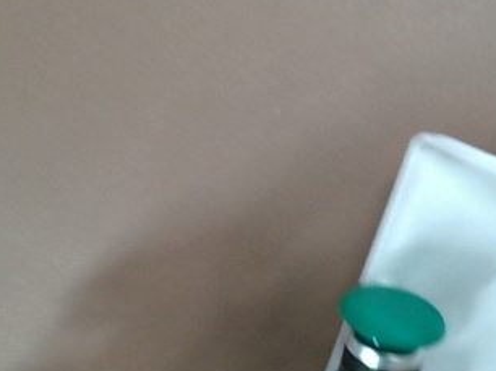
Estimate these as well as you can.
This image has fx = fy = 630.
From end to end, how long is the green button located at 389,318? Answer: Approximately 37 millimeters.
